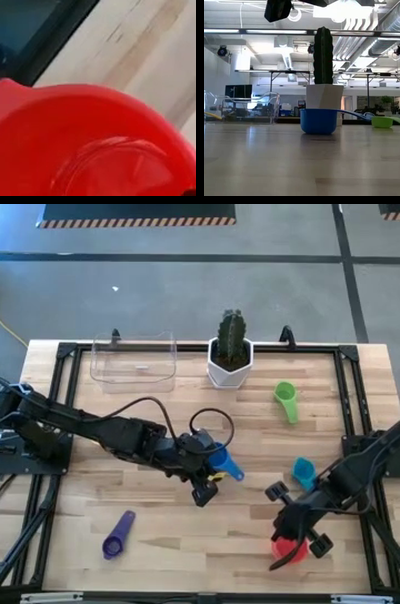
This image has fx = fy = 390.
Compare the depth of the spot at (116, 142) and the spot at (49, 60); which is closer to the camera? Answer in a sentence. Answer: The closer one is the spot at (116, 142).
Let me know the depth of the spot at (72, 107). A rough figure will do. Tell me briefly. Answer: Looks like 119 millimeters.
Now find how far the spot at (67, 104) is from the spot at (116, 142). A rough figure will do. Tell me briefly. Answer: approx 29 millimeters
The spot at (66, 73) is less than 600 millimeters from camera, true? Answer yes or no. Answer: Yes
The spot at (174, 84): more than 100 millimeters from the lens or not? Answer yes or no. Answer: Yes
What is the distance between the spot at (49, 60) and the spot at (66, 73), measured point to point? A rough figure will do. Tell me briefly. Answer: Just about 15 millimeters.
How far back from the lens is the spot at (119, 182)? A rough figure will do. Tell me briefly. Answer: About 138 millimeters from the camera.
